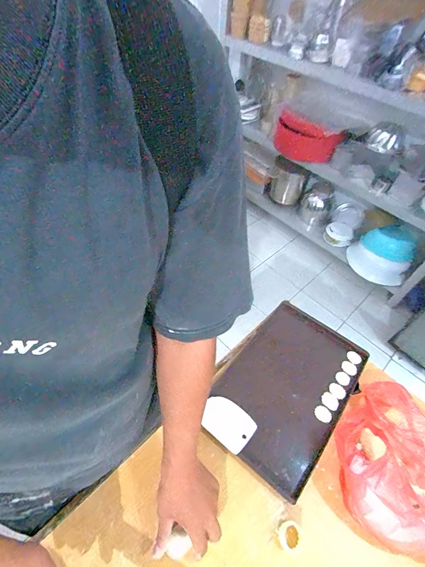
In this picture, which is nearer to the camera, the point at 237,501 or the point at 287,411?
the point at 237,501

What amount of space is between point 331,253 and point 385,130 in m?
0.728

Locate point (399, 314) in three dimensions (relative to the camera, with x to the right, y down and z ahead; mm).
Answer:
(1085, 179, 1672)

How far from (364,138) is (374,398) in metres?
1.423

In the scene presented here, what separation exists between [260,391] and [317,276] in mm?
1414

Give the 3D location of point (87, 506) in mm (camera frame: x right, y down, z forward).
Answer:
(-214, 382, 492)

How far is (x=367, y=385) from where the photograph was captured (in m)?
0.647

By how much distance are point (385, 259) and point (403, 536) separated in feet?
5.059

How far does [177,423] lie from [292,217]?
1796 millimetres

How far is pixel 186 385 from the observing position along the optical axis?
0.394 m

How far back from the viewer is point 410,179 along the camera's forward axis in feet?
4.783

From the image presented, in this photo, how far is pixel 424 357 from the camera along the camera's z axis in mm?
1571

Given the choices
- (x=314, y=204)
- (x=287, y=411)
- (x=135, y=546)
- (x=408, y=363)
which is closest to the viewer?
(x=135, y=546)

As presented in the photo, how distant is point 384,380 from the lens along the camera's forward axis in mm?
648

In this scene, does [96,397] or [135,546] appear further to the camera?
[135,546]

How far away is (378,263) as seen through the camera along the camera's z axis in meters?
1.733

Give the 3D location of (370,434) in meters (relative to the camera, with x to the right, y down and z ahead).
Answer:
(0.315, 0.303, 0.576)

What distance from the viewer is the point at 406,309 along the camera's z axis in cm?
164.1

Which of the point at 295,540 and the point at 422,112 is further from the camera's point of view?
the point at 422,112

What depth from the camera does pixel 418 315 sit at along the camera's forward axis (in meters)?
1.606

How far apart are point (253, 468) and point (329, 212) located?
5.662 feet

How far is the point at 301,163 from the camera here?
1811mm

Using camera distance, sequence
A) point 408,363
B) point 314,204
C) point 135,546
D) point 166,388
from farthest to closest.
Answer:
point 314,204
point 408,363
point 135,546
point 166,388
